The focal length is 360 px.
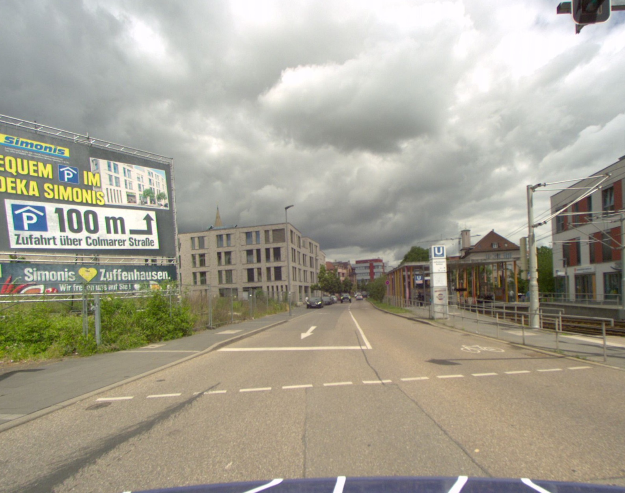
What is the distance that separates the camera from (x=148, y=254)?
50.1 feet

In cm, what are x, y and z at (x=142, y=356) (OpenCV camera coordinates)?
(-471, 310, 1014)

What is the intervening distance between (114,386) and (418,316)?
2077 centimetres

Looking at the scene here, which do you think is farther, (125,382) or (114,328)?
(114,328)

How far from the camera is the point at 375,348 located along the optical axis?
11069 millimetres

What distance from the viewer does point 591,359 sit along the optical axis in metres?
8.19

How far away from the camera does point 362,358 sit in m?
9.48

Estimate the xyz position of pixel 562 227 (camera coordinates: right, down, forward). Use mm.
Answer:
(28626, -2162, 39451)

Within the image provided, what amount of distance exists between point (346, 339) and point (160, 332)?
6.41 metres

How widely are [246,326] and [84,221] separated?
8.09 metres

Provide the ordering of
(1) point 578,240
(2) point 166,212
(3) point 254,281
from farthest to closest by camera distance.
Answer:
1. (3) point 254,281
2. (1) point 578,240
3. (2) point 166,212

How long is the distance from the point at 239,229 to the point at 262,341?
185 ft

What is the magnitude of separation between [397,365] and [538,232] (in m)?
9.96

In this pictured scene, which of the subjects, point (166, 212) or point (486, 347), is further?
point (166, 212)

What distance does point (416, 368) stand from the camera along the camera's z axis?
26.1 feet

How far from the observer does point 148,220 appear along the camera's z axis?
15.5m

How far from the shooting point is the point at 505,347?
34.6 feet

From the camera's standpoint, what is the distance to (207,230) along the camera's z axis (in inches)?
2761

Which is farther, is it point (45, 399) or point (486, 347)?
point (486, 347)

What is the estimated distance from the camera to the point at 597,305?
87.2ft

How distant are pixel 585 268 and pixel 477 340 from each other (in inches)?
1227

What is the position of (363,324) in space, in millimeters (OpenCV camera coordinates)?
(2987, 4492, 19924)

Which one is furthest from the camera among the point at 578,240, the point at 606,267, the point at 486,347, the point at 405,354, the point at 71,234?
the point at 578,240
